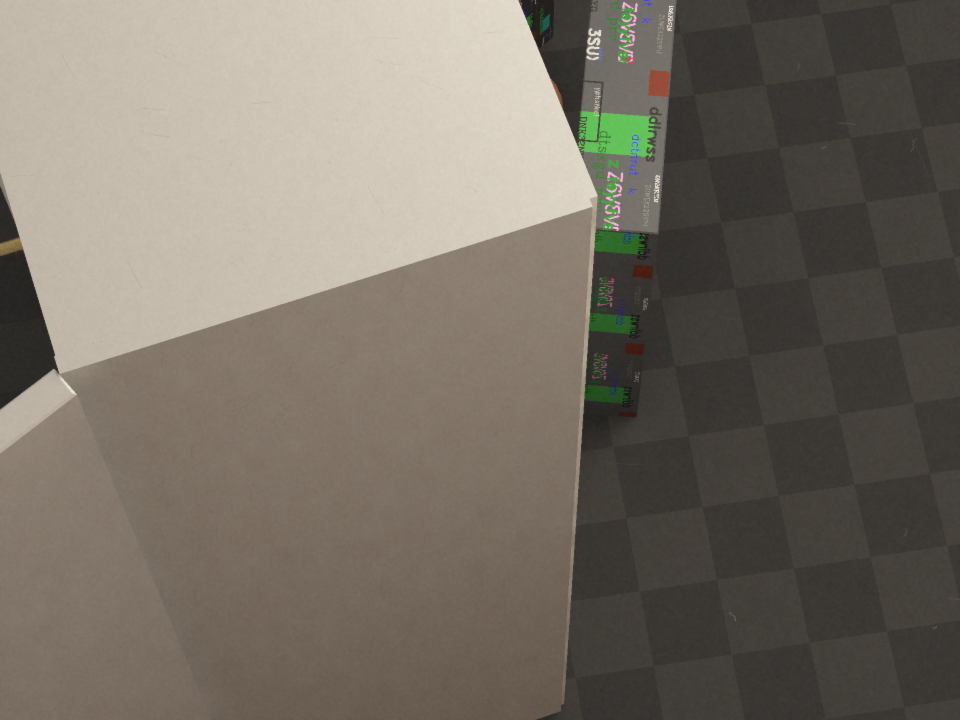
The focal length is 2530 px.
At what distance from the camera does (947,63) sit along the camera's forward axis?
1805mm

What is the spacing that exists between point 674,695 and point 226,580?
0.504 metres

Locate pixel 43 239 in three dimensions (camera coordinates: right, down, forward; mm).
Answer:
(-166, -46, 963)

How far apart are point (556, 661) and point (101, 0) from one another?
24.96 inches

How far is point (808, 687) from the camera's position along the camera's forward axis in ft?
5.330

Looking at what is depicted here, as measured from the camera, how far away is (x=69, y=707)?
1184mm

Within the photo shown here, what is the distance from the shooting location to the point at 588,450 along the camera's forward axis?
169.1 centimetres

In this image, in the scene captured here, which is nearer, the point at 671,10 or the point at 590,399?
the point at 671,10

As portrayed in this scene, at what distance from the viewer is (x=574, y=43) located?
1.816m

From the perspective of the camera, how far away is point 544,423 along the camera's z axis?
1.153m

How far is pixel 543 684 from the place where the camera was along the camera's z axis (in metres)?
1.550

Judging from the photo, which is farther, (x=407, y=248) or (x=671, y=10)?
(x=671, y=10)

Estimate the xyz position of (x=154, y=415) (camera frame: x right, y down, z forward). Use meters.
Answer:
(-0.129, 0.022, 1.002)

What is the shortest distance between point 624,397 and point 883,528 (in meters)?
0.191

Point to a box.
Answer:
(624, 186)

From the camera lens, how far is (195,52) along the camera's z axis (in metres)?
0.994

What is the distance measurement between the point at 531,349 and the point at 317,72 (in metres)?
0.159
